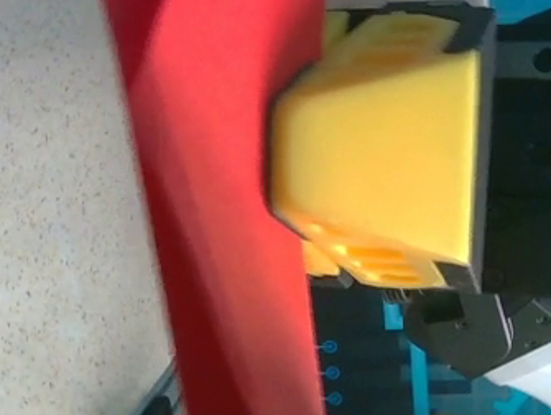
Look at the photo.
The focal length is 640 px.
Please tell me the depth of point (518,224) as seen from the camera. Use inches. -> That's 6.0 inches.
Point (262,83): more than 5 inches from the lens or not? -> No.
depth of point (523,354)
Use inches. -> The depth is 11.4 inches.
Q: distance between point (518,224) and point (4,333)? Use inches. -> About 13.3 inches, straight-line.
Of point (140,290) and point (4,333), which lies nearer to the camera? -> That's point (4,333).
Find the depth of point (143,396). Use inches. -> 22.5 inches or so.
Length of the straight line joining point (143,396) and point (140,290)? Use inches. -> I'd say 3.6 inches.
